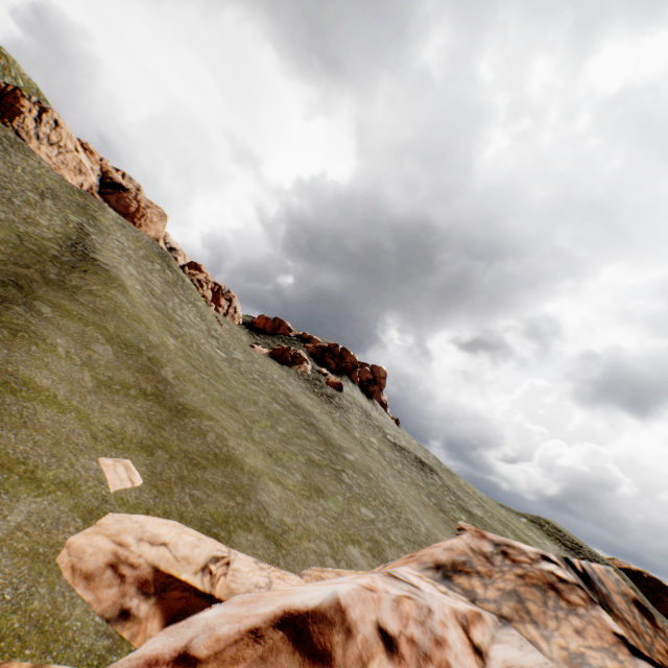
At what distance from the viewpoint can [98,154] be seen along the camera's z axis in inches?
2522

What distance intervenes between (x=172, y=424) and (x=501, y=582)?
12433mm

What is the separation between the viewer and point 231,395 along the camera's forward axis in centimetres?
2241

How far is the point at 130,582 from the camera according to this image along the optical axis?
7.02 meters

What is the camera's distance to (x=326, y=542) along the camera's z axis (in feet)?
45.1

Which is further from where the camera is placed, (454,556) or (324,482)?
(324,482)

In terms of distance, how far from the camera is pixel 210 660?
10.1 ft

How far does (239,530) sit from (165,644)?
8436mm

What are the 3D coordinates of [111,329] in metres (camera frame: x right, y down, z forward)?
(-10.74, -0.23, 16.09)

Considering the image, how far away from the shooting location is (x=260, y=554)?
10.5 m

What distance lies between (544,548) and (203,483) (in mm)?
52657

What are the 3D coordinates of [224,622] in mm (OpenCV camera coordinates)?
(-1161, 3073, 3557)

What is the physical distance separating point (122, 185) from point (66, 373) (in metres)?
48.3

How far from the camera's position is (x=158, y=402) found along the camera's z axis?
14.6 m

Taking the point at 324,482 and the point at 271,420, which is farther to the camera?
the point at 271,420

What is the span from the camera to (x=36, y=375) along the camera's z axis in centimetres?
1021

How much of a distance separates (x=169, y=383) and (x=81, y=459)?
760 cm

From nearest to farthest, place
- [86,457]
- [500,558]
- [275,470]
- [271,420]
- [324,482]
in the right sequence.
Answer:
[500,558], [86,457], [275,470], [324,482], [271,420]

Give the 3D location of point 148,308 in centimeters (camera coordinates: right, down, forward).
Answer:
(-1281, -177, 2309)

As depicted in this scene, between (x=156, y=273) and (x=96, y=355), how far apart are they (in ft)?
74.4

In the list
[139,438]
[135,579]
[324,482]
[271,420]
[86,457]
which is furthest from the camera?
[271,420]

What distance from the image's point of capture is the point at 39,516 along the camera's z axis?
6.96m

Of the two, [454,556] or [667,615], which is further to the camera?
[667,615]
